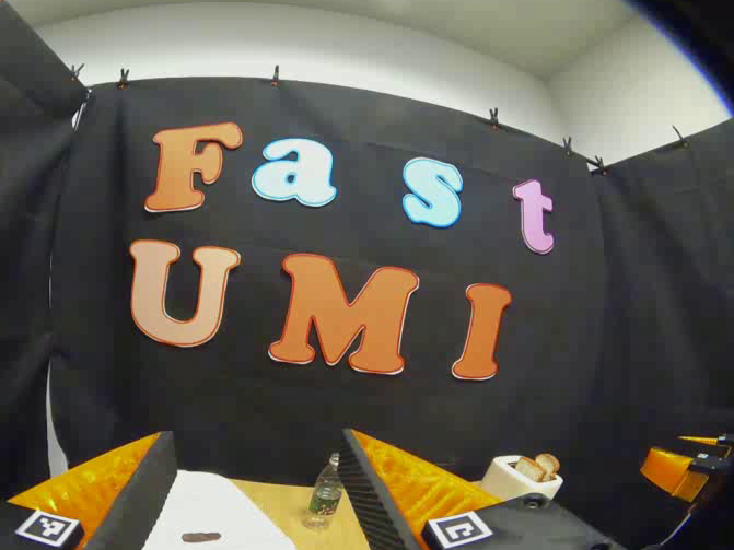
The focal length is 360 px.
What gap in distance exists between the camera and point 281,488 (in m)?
0.75

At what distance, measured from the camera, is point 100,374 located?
2.552 ft

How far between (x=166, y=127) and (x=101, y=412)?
105.6 centimetres

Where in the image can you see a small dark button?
(201, 537)

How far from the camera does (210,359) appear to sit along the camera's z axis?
81.4 cm

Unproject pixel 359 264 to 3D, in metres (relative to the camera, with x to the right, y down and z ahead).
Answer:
(-0.019, -0.032, 0.900)

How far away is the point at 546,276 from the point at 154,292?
43.61 inches

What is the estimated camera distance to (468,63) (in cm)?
105.6

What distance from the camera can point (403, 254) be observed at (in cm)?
91.8

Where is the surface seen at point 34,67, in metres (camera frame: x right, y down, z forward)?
(-0.823, -0.717, 0.462)

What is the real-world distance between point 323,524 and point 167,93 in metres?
1.44

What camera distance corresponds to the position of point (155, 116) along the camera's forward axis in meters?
0.85

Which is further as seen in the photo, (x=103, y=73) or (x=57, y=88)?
(x=103, y=73)

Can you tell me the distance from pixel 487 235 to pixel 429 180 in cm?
23.2

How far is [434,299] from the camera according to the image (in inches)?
35.98

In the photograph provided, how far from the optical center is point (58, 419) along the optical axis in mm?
690
